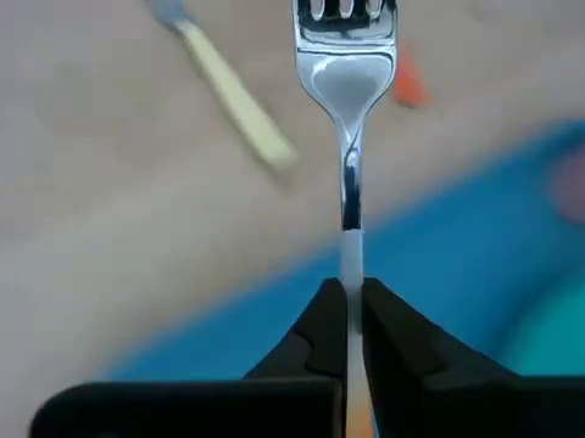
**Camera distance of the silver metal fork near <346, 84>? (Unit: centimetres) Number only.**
9.1

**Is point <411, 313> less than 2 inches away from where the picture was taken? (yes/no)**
no

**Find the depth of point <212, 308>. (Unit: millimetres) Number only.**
252

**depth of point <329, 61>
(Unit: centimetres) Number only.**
9.0

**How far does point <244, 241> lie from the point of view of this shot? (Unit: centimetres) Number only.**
26.3

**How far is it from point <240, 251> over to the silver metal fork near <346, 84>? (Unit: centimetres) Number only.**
18.4

